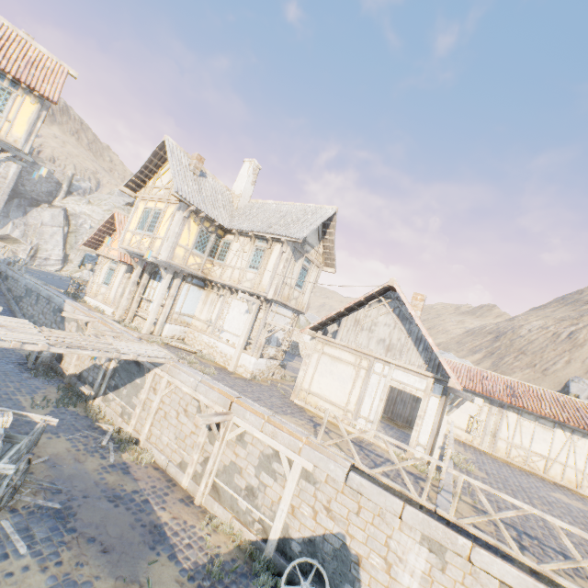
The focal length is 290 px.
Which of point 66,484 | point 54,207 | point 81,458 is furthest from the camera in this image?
point 54,207

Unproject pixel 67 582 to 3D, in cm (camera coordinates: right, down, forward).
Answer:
(-460, 586, 598)

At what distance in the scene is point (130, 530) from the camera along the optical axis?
766 centimetres

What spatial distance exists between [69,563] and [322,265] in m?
15.4

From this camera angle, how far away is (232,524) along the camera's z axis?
28.9ft

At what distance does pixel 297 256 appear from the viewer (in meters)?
15.4

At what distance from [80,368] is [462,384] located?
2081 cm

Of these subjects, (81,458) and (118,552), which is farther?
(81,458)

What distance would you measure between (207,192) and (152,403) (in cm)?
1096

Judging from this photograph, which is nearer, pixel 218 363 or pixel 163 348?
pixel 163 348

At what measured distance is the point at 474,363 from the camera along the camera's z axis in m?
58.4

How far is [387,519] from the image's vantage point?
23.5ft

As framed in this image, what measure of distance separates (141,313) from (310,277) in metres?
10.1

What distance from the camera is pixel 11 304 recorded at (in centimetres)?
2041

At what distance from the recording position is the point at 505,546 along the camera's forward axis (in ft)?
20.4

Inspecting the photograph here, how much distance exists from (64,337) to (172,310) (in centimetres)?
638

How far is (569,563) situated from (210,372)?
11263 mm

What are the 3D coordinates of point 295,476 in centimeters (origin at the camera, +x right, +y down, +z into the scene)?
(4, 517, 834)

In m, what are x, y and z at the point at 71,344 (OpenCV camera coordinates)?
(-6.96, 1.59, 9.19)

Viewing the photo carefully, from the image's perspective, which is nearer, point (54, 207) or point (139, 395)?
point (139, 395)

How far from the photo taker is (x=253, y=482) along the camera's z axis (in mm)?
9000

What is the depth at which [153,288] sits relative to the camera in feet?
56.1

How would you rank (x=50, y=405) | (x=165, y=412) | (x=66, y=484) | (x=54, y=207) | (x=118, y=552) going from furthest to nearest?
(x=54, y=207), (x=50, y=405), (x=165, y=412), (x=66, y=484), (x=118, y=552)
